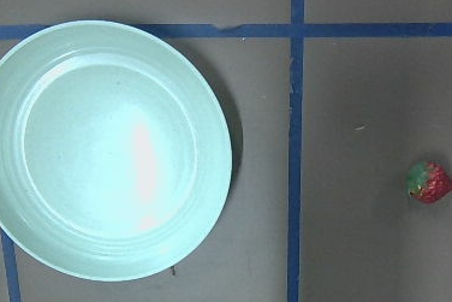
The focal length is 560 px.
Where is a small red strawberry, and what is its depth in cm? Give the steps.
Location: (430, 183)
Edges: (415, 164), (439, 199)
Size in pixels = √((439 - 415)² + (199 - 164)²) = 42 px
True size ≈ 3.3 cm
Distance from the camera = focal length · true size / size in pixels = 560 · 3.3 / 42 = 44.0 cm
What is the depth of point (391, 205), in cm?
45.6
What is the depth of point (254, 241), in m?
0.466
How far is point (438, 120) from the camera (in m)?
0.437
